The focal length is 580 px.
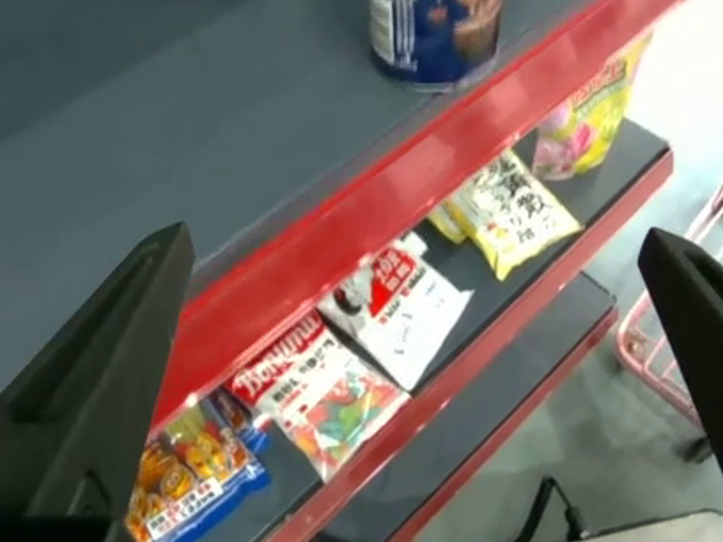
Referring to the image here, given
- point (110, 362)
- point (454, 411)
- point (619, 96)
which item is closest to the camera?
point (110, 362)

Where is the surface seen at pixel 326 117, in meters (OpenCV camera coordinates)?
(-0.017, -0.073, 0.281)

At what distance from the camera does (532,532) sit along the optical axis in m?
1.034

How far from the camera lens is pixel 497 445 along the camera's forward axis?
1.044 m

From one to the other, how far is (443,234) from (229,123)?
0.486 meters

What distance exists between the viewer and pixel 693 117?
144.3cm

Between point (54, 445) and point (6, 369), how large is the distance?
185mm

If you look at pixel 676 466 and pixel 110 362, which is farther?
pixel 676 466

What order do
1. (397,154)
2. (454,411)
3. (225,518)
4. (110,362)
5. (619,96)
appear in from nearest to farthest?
(110,362) < (397,154) < (225,518) < (619,96) < (454,411)

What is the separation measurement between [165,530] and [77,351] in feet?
1.800

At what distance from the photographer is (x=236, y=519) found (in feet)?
1.923

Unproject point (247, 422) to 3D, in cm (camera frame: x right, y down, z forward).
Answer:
(-12.4, 16.4, 63.1)

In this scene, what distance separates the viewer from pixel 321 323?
0.638 m

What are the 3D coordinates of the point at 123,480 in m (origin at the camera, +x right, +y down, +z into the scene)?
(-0.037, 0.033, 0.092)

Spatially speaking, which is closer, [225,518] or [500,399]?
[225,518]

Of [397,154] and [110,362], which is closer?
[110,362]

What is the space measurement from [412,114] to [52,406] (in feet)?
0.745

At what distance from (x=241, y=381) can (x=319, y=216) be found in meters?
0.409

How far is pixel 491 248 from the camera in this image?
70.8 centimetres

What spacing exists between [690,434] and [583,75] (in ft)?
3.336

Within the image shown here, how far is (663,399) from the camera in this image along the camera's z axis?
1132mm

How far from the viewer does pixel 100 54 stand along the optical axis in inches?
12.86

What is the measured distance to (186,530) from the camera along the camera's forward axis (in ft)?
1.857
